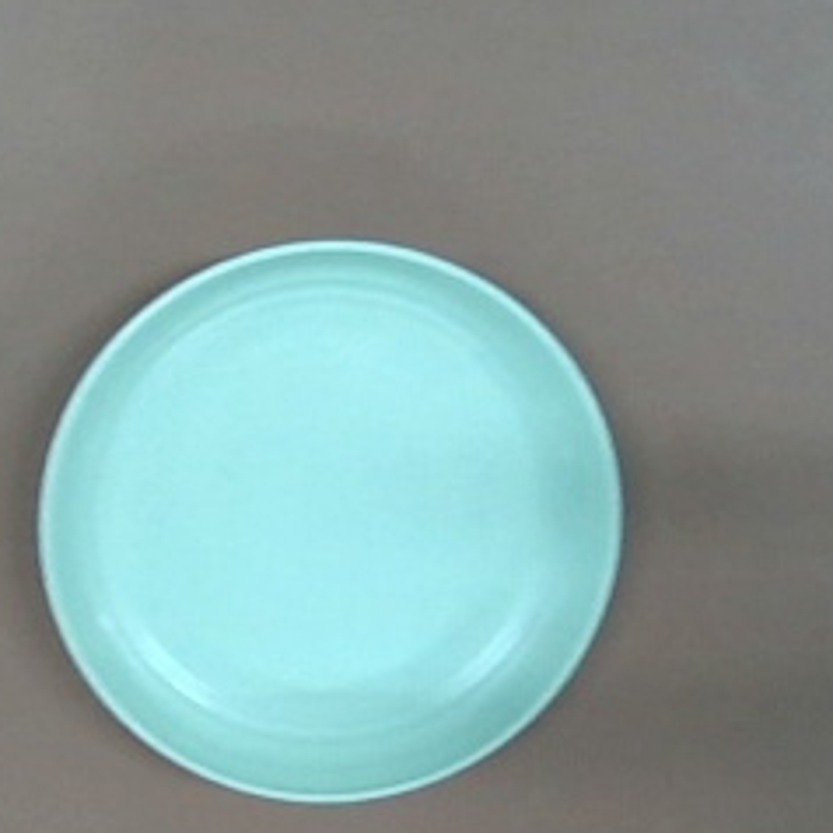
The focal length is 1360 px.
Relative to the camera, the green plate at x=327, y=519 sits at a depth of 48.4 centimeters.
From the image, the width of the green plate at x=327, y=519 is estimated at 20.0 centimeters.
